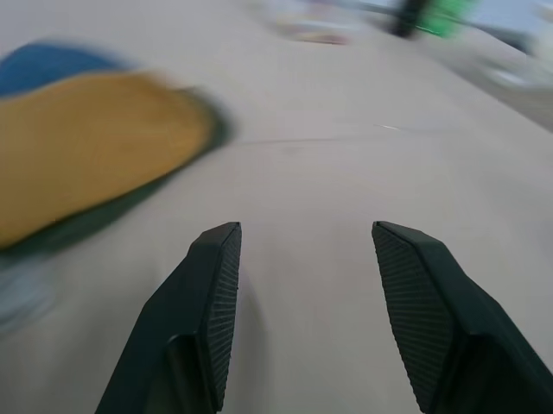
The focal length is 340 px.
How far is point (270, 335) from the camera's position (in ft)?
0.423

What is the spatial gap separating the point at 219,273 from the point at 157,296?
12mm

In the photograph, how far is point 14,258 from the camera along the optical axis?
126 mm

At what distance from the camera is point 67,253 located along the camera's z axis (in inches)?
5.40

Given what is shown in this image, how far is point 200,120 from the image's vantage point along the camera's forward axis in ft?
0.655

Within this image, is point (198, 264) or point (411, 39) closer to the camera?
point (198, 264)

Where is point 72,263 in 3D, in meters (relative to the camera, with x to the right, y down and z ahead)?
(-0.081, 0.022, 0.135)

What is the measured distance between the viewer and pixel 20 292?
116 mm

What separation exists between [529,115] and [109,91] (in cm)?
44.0

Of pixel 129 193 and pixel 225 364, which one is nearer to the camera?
pixel 225 364

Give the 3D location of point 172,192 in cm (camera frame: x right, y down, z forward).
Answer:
(-5.4, -0.8, 17.8)

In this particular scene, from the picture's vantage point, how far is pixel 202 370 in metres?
0.062

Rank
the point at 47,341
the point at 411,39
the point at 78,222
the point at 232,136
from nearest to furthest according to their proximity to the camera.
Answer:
the point at 47,341, the point at 78,222, the point at 232,136, the point at 411,39

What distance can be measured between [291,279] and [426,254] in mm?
81

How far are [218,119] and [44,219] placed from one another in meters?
0.131

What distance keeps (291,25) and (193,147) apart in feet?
0.984

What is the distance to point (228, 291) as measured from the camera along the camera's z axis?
77 mm

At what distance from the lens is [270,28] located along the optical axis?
1.339ft

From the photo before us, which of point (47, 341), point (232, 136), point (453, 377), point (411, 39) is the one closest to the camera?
point (453, 377)

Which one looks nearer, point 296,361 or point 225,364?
point 225,364

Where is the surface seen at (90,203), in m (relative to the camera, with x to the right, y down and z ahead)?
(-0.081, -0.002, 0.148)

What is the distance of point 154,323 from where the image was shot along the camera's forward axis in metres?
0.061

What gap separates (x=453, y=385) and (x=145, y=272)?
0.116m
